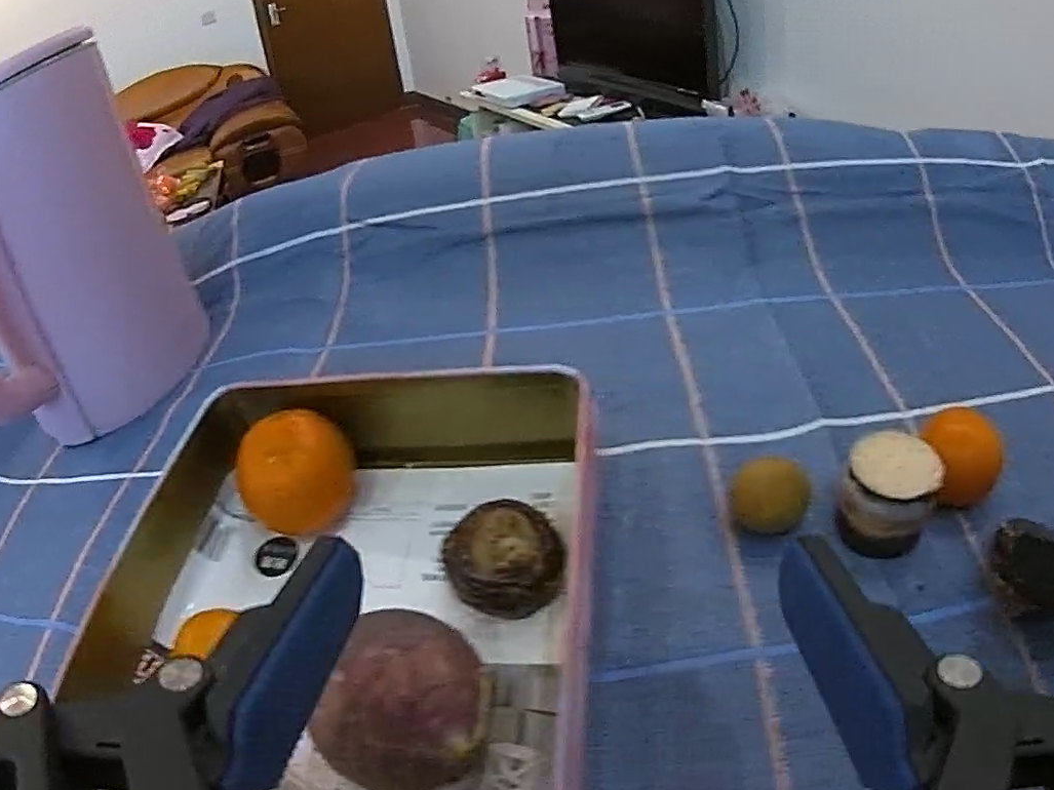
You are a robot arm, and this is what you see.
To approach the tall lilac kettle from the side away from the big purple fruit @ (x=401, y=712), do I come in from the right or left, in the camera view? left
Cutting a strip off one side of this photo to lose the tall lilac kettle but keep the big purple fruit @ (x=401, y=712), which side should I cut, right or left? left
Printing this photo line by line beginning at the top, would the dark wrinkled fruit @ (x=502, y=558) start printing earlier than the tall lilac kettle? no
